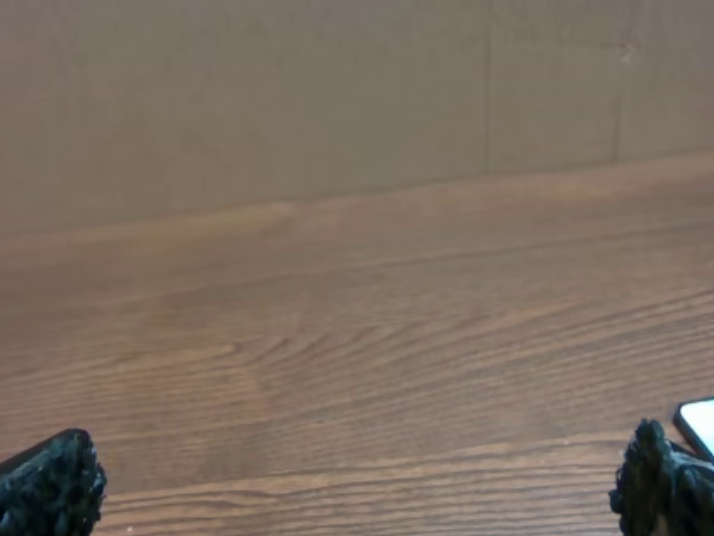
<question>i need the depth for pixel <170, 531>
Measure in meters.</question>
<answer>0.28 meters</answer>
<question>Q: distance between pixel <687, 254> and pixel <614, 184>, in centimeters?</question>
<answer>14 centimeters</answer>
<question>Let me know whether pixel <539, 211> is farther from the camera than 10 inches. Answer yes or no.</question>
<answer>Yes</answer>
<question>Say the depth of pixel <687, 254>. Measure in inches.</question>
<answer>17 inches</answer>
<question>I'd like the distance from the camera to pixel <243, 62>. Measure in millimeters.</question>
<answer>539 millimeters</answer>
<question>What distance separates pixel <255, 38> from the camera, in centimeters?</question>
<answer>53 centimeters</answer>
